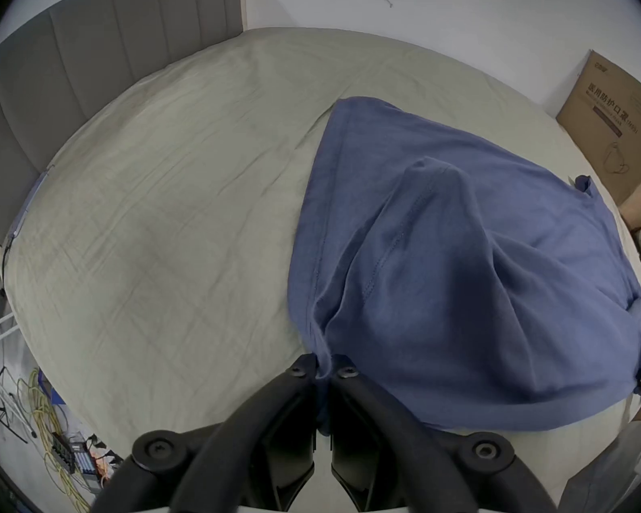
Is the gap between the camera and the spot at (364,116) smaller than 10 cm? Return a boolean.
False
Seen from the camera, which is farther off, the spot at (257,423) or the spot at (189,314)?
spot at (189,314)
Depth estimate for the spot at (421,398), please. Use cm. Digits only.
11.3
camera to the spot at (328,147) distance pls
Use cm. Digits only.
18.6
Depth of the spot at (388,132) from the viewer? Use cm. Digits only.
20.3
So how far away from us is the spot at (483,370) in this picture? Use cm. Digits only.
11.2
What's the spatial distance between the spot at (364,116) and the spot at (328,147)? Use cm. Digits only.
7.4
